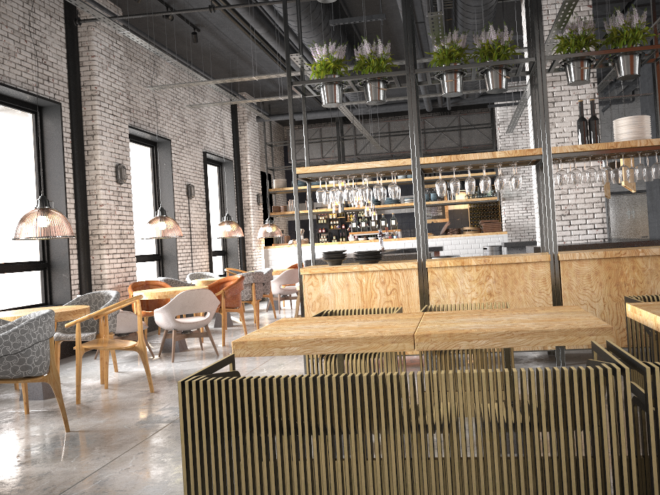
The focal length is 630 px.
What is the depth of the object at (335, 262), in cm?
645.2
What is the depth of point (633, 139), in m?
6.046
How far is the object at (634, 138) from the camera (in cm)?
606.4
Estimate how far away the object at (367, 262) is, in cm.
638.1
